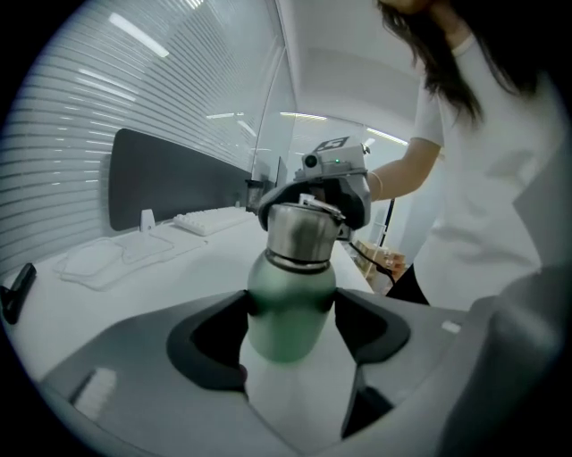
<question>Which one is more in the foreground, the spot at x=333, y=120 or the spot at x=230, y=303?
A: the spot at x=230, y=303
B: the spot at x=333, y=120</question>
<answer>A: the spot at x=230, y=303</answer>
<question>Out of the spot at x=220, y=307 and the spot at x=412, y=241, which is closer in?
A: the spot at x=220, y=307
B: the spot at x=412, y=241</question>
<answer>A: the spot at x=220, y=307</answer>
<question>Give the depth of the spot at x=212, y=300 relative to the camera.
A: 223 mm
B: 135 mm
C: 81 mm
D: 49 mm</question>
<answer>C: 81 mm</answer>
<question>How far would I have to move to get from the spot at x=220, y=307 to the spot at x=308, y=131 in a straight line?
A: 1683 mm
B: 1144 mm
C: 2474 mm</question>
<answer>C: 2474 mm</answer>
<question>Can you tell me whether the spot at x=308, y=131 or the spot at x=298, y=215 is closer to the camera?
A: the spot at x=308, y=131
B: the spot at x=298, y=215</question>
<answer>B: the spot at x=298, y=215</answer>
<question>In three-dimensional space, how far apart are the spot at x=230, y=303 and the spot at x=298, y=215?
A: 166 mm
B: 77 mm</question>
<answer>B: 77 mm</answer>
